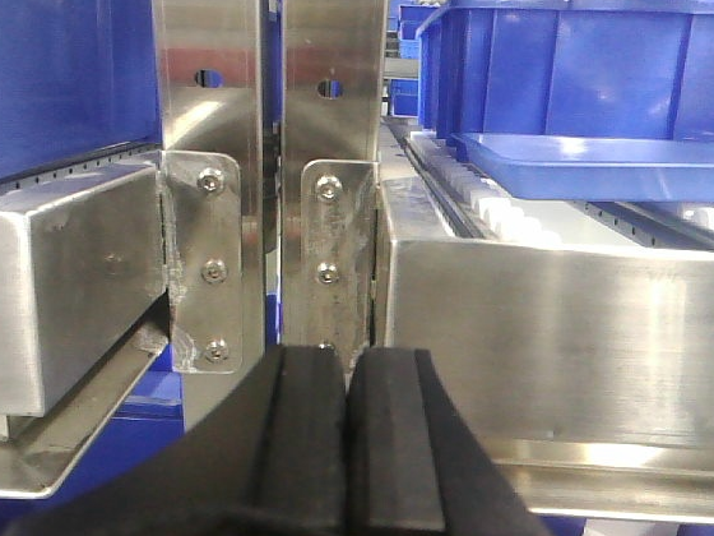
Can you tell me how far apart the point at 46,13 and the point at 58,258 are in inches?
11.60

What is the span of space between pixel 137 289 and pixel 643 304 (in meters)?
0.213

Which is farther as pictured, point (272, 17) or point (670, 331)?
point (272, 17)

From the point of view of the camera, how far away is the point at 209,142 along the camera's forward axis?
11.68 inches

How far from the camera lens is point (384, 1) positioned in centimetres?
29.1

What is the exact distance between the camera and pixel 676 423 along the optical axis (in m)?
0.231

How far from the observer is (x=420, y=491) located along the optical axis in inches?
2.94

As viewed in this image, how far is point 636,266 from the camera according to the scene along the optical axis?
21.0 centimetres

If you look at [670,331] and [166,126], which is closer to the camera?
[670,331]

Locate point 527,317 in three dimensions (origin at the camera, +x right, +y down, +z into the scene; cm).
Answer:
(5.7, 1.6, 21.5)

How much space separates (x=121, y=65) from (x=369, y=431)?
53.8 cm

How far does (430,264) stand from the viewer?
0.683 ft

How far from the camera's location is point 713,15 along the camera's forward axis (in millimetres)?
639

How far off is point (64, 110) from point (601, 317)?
0.400 metres

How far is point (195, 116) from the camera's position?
288 mm

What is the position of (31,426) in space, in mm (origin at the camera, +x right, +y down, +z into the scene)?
(-117, 57, 227)

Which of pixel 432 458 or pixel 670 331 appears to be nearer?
pixel 432 458
